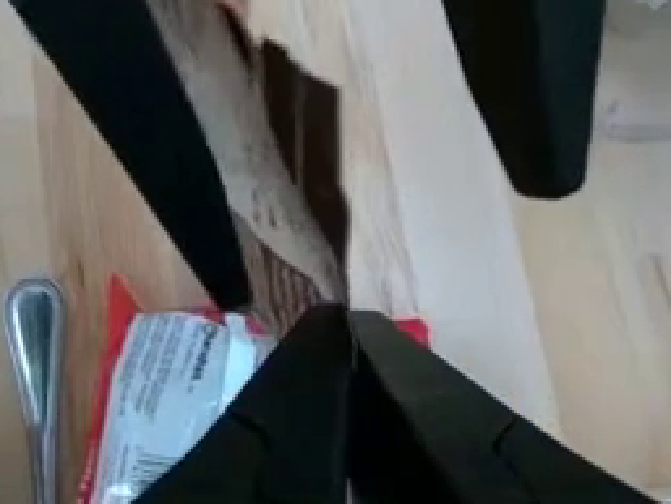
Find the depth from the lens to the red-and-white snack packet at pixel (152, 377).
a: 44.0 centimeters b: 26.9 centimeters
b
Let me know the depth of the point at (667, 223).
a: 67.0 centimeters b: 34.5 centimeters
b
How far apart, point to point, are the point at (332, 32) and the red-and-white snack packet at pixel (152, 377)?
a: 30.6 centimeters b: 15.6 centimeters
b
